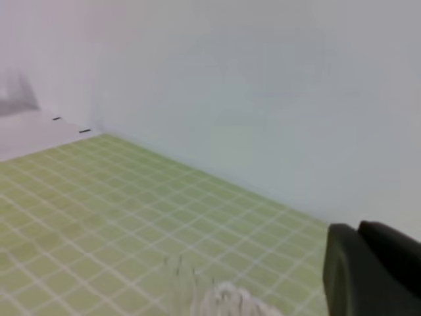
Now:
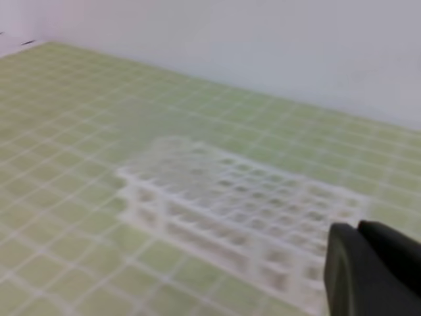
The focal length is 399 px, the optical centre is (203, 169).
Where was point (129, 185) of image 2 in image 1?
out of view
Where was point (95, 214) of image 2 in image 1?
out of view
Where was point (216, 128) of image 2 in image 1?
[279, 268]
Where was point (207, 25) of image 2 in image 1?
[276, 147]
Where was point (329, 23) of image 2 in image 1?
[416, 167]
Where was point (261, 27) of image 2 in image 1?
[336, 159]
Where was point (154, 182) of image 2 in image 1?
out of view
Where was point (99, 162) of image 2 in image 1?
[145, 299]
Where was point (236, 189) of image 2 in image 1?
out of view
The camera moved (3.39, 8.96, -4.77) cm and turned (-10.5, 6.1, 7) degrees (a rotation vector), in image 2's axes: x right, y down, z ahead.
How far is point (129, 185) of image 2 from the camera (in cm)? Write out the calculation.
Same point in image 1: out of view, so can't triangulate
Estimated depth ≈ 51.3 cm
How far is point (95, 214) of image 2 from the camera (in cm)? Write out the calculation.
Same point in image 1: out of view, so can't triangulate
Estimated depth ≈ 47.1 cm
